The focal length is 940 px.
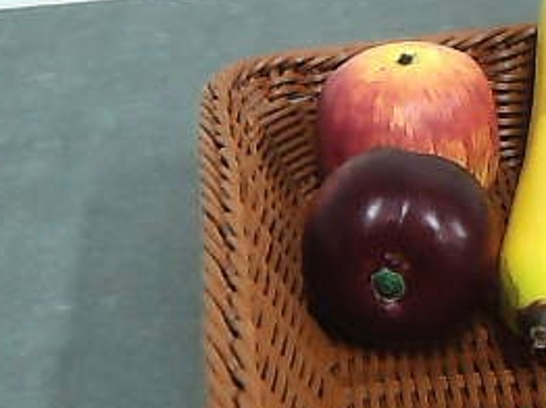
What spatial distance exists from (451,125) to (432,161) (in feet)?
0.120

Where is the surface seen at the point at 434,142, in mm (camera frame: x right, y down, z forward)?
(56, -21, 331)

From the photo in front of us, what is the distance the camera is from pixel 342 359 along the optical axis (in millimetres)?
306

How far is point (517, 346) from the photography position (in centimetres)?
30.8

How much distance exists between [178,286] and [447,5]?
34.9 centimetres

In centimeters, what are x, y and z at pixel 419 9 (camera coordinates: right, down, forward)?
(9.7, -12.9, 63.5)

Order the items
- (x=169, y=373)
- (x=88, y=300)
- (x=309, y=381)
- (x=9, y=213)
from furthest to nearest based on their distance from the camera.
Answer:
1. (x=9, y=213)
2. (x=88, y=300)
3. (x=169, y=373)
4. (x=309, y=381)

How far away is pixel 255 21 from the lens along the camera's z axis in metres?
0.640

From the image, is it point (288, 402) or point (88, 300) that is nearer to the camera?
point (288, 402)

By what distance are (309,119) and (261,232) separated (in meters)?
0.105

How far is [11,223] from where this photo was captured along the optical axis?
42.4 cm

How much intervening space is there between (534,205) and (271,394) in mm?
122

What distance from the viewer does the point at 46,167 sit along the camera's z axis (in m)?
0.472

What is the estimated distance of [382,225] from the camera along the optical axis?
0.286 meters

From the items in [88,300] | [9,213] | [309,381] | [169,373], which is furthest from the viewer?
[9,213]

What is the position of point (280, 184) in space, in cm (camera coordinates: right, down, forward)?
(0.3, -0.8, 38.2)

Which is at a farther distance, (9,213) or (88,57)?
(88,57)

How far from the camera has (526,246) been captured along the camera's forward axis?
29.1cm

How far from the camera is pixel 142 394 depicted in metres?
0.317

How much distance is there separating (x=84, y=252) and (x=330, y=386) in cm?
14.8

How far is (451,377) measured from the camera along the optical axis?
0.978 feet

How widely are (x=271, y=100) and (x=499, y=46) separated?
0.099 meters
